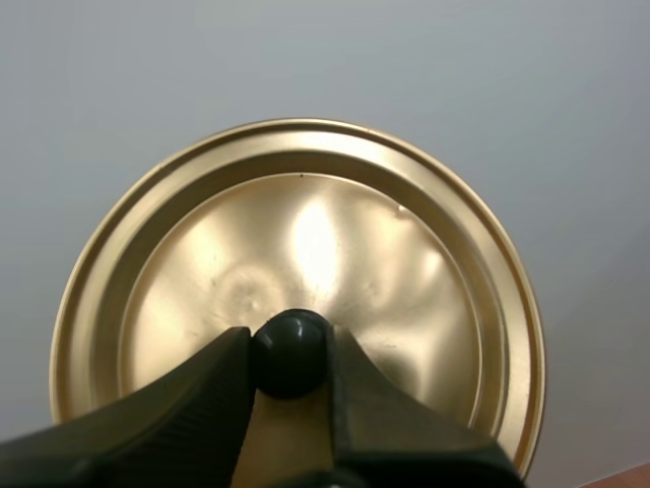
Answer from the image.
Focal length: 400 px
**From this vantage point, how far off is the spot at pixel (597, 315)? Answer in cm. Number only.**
46.4

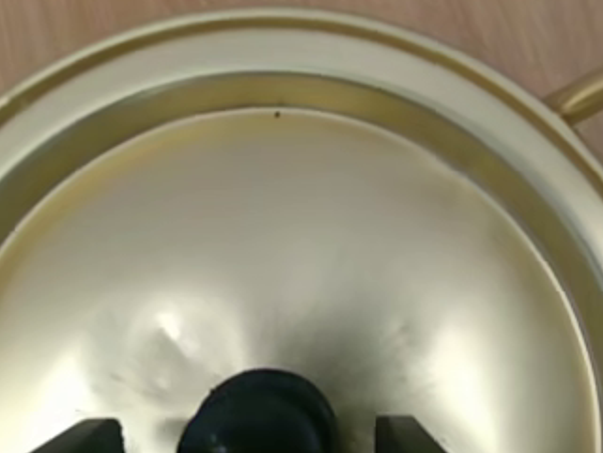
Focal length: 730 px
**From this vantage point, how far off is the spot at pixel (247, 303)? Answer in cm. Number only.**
15.0

